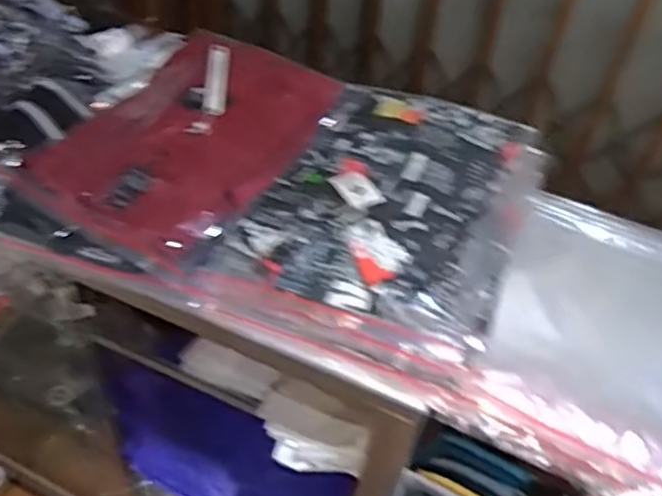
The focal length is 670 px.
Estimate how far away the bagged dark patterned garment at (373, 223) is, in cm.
77.5
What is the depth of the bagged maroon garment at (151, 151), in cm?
81.4
